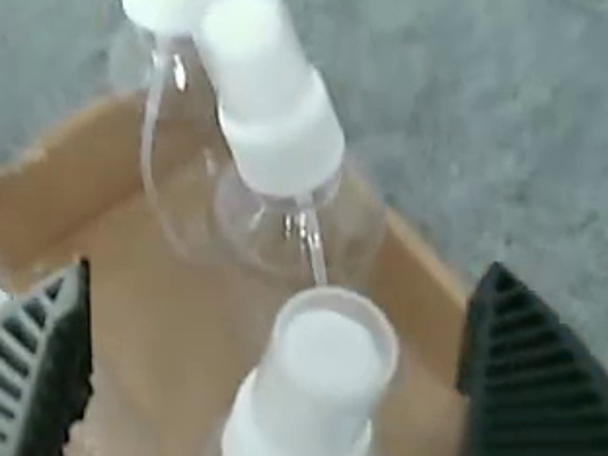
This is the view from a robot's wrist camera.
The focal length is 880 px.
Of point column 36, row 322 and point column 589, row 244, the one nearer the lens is point column 36, row 322.
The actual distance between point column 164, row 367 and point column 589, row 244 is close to 14.8 cm.
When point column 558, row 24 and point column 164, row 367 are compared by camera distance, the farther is point column 558, row 24.
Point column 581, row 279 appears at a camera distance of 30.8 cm.
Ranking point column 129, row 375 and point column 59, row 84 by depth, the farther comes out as point column 59, row 84.
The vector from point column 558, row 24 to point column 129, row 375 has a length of 20.9 cm.
